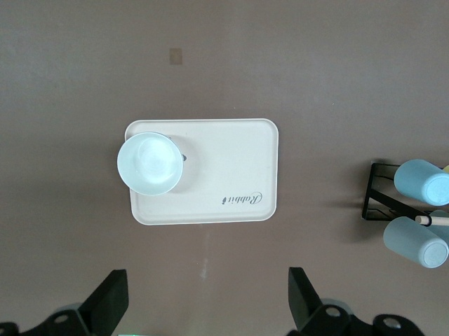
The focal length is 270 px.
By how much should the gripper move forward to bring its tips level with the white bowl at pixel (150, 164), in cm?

It's 38.2 cm.

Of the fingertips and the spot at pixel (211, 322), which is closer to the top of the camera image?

The fingertips are closer to the top edge than the spot at pixel (211, 322).

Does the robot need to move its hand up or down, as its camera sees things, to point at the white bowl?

Up, in its own frame.

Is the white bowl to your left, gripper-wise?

Yes.

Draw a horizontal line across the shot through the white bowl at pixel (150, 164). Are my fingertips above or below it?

In the shot, the fingertips are below the white bowl at pixel (150, 164).

